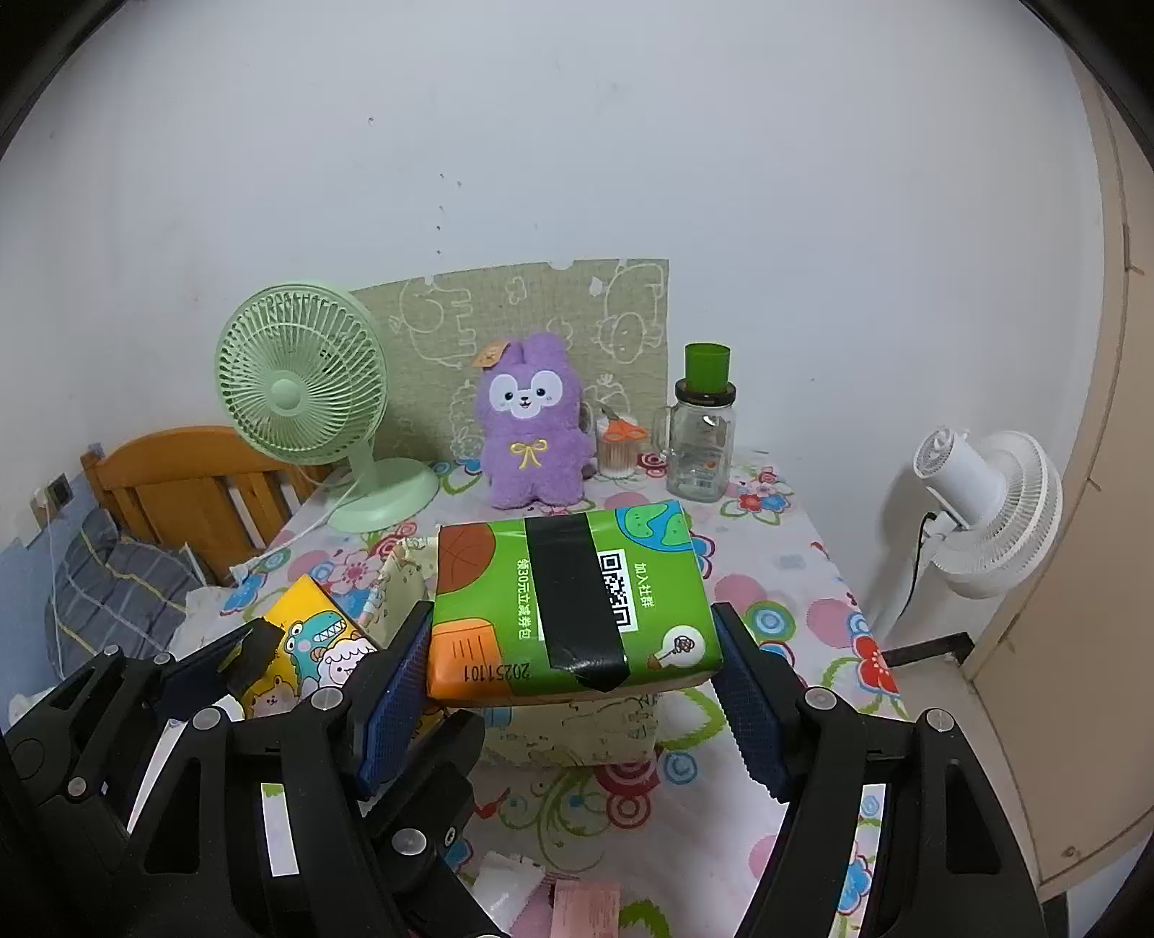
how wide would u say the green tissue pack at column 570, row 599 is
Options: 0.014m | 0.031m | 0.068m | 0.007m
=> 0.068m
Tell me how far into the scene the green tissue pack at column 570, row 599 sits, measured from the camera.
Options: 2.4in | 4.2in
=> 4.2in
